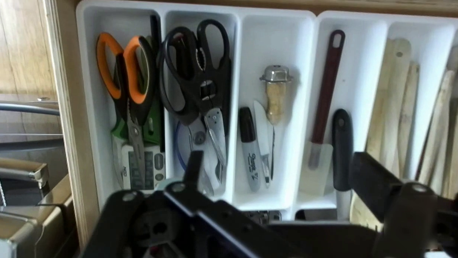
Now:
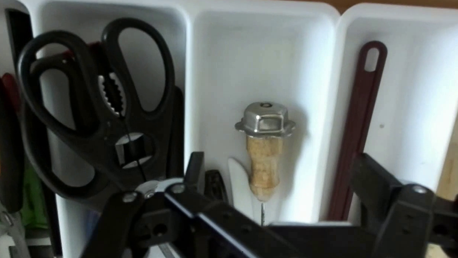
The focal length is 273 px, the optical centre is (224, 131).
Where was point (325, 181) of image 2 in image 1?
[310, 114]
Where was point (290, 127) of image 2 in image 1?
[290, 78]
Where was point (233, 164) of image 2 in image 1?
[256, 104]
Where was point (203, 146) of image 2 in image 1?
[239, 92]
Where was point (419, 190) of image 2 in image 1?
on the gripper
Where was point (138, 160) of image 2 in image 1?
[209, 96]
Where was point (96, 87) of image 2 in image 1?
[194, 55]
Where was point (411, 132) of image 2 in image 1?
[360, 83]
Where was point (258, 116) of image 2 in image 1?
[273, 72]
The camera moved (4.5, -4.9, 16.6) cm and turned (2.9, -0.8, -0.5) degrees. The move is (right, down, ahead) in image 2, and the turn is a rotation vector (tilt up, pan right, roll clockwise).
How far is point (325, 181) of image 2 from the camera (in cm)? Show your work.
Same point in image 1: (310, 114)
Lens distortion: small
Corrected for the turn = (310, 114) rotated by (-2.9, 0.8, 0.5) degrees = (314, 129)
Parallax in y = 129 − 181 = -52 px
Pixels from centre = 129 − 131 = -2 px
Depth = (focal length × move down − pixels from centre × move ahead) ÷ parallax = (273 × (-4.9) − (-2) × 16.6) ÷ (-52) = (-1337.7 − (-33.2)) ÷ (-52) = -1304.5 ÷ (-52) = 25.1 cm
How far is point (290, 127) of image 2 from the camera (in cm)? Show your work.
Same point in image 1: (290, 78)
Lens distortion: small
Corrected for the turn = (290, 78) rotated by (-2.9, 0.8, 0.5) degrees = (294, 93)
Parallax in y = 93 − 127 = -34 px
Pixels from centre = 93 − 131 = -38 px
Depth = (focal length × move down − pixels from centre × move ahead) ÷ parallax = (273 × (-4.9) − (-38) × 16.6) ÷ (-34) = (-1337.7 − (-630.8)) ÷ (-34) = -706.9 ÷ (-34) = 20.8 cm
